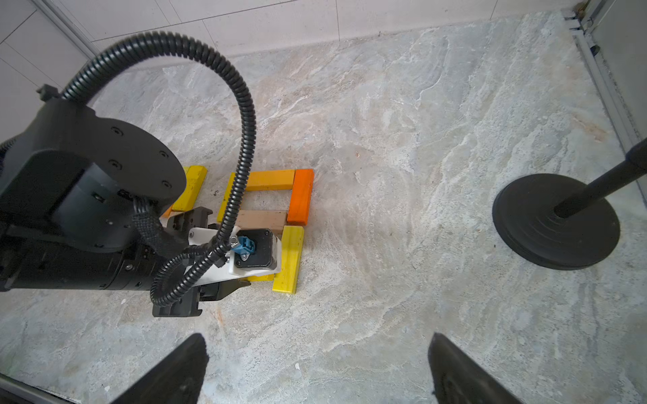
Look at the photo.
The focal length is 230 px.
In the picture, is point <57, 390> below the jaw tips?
yes
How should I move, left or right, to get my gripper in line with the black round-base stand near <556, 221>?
right
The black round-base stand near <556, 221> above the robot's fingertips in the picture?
yes
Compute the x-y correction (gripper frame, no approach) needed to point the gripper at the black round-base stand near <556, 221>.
right 28.0 centimetres, then down 3.6 centimetres
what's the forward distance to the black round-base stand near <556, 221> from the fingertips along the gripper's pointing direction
17.2 centimetres
